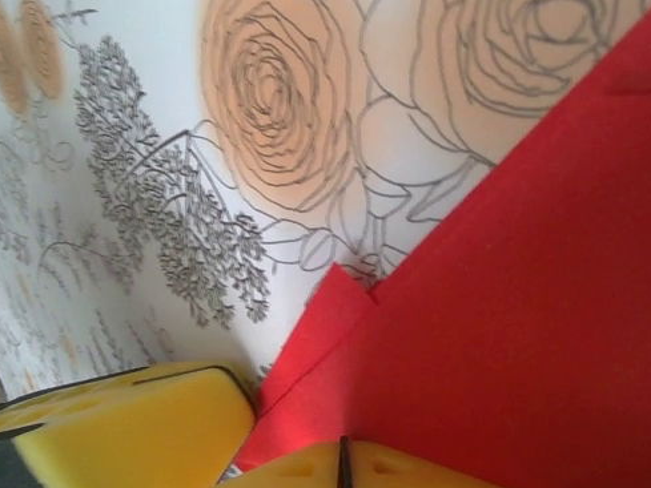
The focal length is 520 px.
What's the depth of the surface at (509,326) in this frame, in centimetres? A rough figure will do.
The depth is 6 cm.
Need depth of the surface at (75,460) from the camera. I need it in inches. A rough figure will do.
The depth is 4 in.
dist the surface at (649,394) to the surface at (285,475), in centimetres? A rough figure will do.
Best guess: 5 cm.
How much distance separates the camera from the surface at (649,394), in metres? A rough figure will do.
It's 0.05 m away.
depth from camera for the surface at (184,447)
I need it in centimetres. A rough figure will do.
That's 10 cm.
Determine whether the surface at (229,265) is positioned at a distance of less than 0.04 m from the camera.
no
